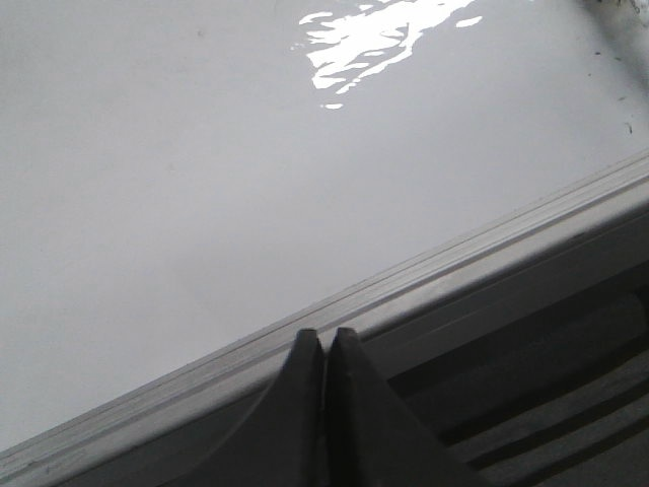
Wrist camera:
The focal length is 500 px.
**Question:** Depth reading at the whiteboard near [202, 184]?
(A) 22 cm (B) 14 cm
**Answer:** (A) 22 cm

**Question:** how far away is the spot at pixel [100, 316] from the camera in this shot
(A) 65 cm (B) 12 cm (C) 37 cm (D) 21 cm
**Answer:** (D) 21 cm

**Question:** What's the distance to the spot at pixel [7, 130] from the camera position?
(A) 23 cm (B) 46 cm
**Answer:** (A) 23 cm

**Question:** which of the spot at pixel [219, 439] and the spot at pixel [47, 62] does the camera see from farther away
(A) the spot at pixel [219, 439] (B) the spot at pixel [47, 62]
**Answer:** (B) the spot at pixel [47, 62]

